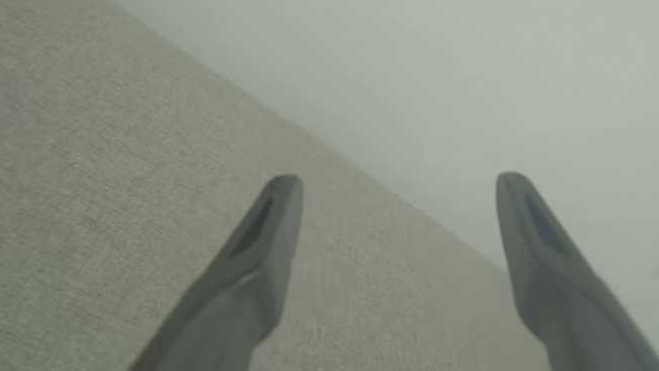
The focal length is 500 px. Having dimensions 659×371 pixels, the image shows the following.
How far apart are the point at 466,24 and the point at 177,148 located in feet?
1.258

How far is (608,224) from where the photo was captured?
72.1 centimetres

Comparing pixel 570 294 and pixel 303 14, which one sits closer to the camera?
pixel 570 294

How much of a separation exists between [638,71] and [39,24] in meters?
0.635

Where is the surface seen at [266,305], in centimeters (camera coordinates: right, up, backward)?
(-1.0, -2.0, -8.5)

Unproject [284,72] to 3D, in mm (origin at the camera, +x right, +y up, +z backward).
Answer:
(-56, 140, -617)

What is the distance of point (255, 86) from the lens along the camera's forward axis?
2.065ft

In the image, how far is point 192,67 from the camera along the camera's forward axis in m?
0.433

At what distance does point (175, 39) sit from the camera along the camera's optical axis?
1.983 feet

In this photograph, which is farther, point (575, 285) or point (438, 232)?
point (438, 232)

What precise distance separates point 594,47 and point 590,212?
0.267 m

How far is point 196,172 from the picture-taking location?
13.10 inches

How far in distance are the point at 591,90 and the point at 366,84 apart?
0.976 feet

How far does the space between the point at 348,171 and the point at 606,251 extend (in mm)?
530

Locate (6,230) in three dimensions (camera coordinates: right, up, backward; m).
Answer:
(-0.138, -0.019, -0.235)

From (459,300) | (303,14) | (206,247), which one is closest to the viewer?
(206,247)

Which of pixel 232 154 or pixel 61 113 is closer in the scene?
pixel 61 113

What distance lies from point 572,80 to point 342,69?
300 millimetres

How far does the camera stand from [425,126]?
2.118ft

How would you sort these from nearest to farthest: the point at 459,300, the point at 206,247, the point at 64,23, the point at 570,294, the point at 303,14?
the point at 570,294 → the point at 206,247 → the point at 64,23 → the point at 459,300 → the point at 303,14

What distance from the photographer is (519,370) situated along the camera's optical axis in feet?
1.347

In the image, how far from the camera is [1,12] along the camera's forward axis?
328 mm

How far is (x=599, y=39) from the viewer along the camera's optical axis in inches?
22.12
